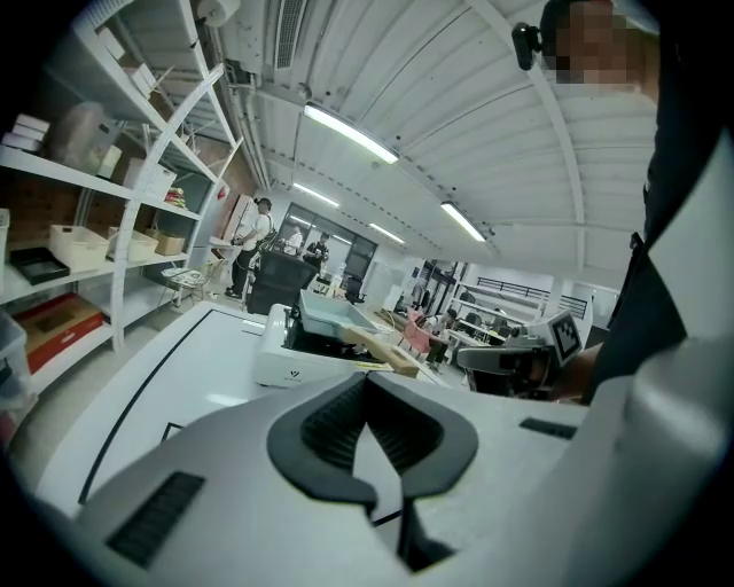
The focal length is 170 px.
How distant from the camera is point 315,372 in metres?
0.287

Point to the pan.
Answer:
(333, 311)

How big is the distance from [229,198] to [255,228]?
1.904m

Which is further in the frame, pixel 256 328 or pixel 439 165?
pixel 439 165

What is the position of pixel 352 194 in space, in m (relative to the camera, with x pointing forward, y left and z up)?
(3.862, 0.312, 2.336)

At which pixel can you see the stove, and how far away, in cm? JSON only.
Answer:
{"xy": [287, 361], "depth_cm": 26.2}

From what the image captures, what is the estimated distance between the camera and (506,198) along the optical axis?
193.9 centimetres

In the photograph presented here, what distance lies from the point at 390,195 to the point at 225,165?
9.897 ft

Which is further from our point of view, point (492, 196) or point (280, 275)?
point (492, 196)

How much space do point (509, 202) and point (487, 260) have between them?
8.114 feet

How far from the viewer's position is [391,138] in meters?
1.846

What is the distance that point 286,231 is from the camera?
4.610 meters

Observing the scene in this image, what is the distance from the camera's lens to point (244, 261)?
242.4 centimetres

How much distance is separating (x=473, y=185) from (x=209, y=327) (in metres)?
3.067

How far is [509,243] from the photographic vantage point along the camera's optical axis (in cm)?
290.9

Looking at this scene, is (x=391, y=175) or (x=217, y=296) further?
(x=391, y=175)

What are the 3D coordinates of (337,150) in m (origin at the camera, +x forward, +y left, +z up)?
(2.485, 0.478, 2.416)

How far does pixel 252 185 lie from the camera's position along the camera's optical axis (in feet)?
12.825

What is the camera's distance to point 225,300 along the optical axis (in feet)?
7.254
